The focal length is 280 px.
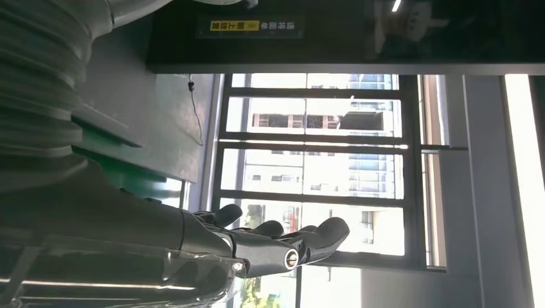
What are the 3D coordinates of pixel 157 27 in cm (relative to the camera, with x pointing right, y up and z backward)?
(-22.0, 25.1, -52.8)

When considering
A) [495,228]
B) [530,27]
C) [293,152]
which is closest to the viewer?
[530,27]

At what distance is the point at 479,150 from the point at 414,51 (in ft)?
7.354

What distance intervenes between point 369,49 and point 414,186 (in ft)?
7.726

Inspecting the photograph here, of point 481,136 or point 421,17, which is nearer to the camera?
point 421,17

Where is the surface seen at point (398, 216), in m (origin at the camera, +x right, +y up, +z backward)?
(1.160, -0.539, -2.514)

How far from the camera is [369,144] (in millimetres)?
2695

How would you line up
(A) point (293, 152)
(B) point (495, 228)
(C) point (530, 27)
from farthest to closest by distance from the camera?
(A) point (293, 152) → (B) point (495, 228) → (C) point (530, 27)

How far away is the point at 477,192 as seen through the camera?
2115mm

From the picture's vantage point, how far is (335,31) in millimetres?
489

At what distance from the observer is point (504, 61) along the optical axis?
44.3 centimetres

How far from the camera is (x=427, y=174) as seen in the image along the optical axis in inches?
98.24

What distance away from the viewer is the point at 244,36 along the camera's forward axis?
50.6cm

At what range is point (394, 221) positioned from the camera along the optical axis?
251.7 centimetres

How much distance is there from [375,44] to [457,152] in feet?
7.785

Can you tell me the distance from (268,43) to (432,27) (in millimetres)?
282

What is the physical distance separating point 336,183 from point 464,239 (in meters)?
1.128

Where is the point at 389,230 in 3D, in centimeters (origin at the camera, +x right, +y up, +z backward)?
(107.7, -66.7, -251.2)

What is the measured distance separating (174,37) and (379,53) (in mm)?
376

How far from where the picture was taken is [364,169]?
267.6 cm

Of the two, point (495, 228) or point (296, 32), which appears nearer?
point (296, 32)

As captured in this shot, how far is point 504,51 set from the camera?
445 millimetres
